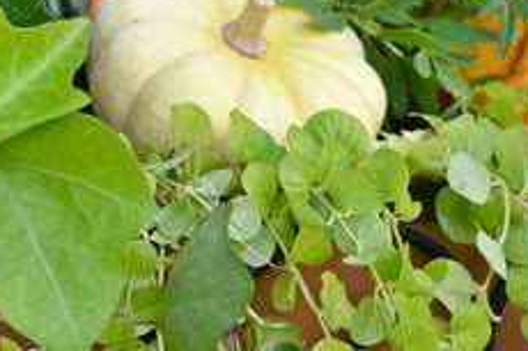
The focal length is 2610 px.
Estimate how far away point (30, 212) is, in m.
0.665
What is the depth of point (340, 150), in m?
0.732
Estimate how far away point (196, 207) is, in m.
0.733
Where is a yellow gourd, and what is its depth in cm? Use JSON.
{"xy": [219, 53], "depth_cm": 80.7}
